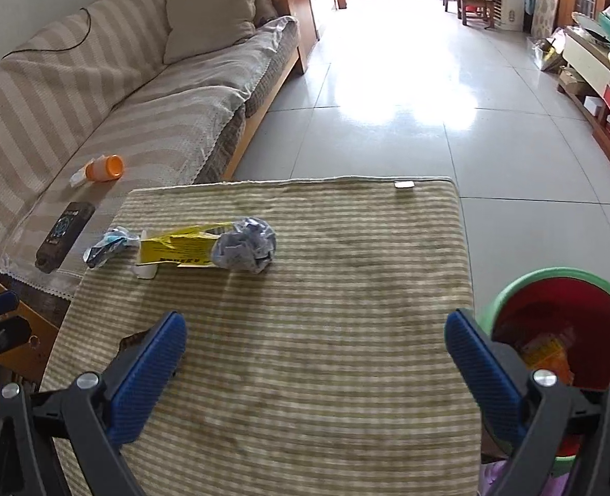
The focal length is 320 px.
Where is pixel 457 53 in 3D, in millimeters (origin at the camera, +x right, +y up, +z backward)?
(990, 1244, -1613)

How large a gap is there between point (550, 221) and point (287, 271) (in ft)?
3.028

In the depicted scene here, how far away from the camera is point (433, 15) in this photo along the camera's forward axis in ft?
7.315

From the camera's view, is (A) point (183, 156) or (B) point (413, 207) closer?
(B) point (413, 207)

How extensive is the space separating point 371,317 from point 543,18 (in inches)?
111.16

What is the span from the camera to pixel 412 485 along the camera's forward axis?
0.670ft

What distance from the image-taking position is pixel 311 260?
1.198 feet

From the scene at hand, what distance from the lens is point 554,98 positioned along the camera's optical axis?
46.40 inches

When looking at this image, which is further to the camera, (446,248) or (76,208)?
(76,208)

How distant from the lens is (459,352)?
0.096m

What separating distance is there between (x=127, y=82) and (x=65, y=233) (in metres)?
0.841

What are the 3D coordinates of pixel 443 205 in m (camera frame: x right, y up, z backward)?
(0.172, 0.051, -0.370)

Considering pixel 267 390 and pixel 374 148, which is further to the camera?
pixel 374 148

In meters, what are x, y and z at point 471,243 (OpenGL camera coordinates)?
(0.478, 0.007, -0.833)

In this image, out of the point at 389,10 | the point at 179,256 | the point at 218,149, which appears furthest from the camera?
the point at 389,10

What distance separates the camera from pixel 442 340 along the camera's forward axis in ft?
0.899

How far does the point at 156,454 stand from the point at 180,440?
0.119ft

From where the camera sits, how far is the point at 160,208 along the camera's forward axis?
0.477 meters

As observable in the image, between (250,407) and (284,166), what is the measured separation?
1.030 m

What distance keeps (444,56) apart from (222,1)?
136.1 centimetres

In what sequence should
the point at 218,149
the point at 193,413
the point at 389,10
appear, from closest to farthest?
the point at 193,413, the point at 218,149, the point at 389,10

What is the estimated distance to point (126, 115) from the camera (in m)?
0.952

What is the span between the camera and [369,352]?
11.38 inches
